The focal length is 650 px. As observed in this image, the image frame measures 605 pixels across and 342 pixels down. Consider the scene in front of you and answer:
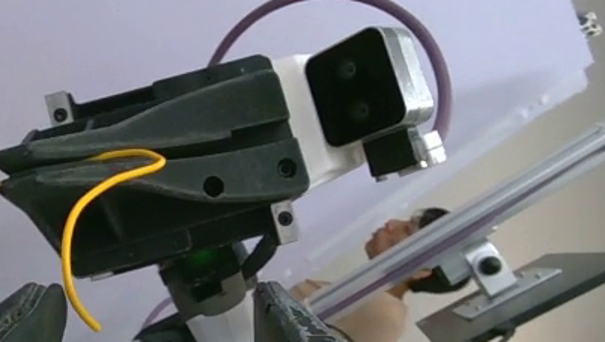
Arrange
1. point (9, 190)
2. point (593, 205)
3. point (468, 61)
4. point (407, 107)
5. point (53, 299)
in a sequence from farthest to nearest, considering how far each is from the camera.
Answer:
point (593, 205) > point (468, 61) > point (407, 107) > point (9, 190) > point (53, 299)

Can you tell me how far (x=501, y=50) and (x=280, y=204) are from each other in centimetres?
61.9

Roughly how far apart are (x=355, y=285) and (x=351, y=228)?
0.112 metres

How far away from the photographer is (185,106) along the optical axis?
0.234 m

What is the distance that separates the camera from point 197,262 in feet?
1.225

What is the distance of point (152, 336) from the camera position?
0.590 metres

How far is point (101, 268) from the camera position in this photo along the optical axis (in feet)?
0.813

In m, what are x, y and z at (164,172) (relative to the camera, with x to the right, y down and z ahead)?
(-0.047, 0.001, 0.218)

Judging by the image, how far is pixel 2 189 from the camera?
0.570 ft

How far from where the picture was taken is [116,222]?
0.239m

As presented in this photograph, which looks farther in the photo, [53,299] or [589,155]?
[589,155]

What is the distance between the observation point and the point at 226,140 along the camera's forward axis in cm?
24.6

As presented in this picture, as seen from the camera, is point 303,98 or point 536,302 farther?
point 536,302

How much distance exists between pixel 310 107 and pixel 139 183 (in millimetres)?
107

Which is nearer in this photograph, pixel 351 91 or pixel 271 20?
pixel 351 91

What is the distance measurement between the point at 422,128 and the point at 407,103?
1.175 ft

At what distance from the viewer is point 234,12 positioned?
724 millimetres

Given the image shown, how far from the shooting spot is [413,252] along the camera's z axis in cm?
79.7

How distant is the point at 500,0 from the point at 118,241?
0.670 metres

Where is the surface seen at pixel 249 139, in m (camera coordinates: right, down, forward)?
(-0.022, -0.012, 0.255)

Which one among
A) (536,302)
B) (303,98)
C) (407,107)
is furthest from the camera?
(536,302)

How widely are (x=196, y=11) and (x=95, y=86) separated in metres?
0.141

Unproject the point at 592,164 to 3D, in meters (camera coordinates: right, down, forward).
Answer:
(0.340, -0.006, 0.844)
